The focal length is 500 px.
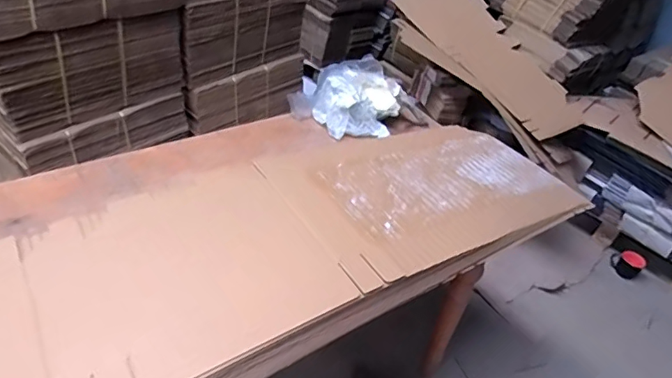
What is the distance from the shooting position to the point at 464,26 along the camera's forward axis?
230.7 cm

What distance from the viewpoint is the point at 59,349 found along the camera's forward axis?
719mm

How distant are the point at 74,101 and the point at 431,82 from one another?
1.288 m

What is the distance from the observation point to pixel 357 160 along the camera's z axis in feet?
3.811

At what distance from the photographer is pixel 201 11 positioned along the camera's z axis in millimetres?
1476

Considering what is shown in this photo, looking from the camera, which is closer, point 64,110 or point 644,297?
point 64,110

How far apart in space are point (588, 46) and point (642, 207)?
0.728m

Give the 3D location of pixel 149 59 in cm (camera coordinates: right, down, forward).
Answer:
(-53.9, -37.4, 143.4)

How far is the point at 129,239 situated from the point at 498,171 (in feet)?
2.853

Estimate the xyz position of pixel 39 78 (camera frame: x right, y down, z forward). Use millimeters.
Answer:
(-733, -275, 1228)

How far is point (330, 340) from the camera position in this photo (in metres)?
0.806

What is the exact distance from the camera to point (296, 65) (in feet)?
6.360

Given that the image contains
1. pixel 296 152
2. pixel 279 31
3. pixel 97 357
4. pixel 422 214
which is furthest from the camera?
pixel 279 31

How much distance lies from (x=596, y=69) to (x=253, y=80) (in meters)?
1.618

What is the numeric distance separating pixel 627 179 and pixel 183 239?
6.190 ft

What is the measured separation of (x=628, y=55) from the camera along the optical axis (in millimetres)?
2482

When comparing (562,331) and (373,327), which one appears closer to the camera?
(373,327)

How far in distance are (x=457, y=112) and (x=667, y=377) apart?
1.214 meters

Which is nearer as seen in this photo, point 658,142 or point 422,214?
point 422,214

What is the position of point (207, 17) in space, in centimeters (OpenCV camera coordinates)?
(-38.8, -52.0, 150.4)

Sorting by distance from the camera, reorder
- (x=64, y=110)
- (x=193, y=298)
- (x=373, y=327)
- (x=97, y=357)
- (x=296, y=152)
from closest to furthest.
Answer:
(x=97, y=357) → (x=193, y=298) → (x=296, y=152) → (x=64, y=110) → (x=373, y=327)

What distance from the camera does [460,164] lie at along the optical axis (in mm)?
1240

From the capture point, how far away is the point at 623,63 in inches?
97.15
